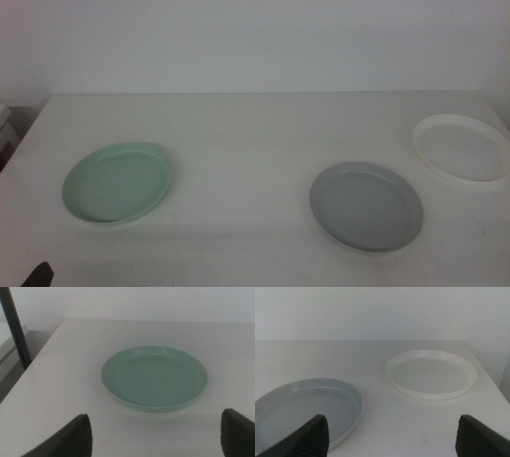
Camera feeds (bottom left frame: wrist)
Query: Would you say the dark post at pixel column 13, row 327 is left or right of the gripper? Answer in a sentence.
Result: The dark post at pixel column 13, row 327 lies to the gripper's left.
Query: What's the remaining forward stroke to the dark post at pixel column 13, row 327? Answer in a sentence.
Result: Moving straight along its axis, the tool tip reaches the level of the dark post at pixel column 13, row 327 after 11 in.
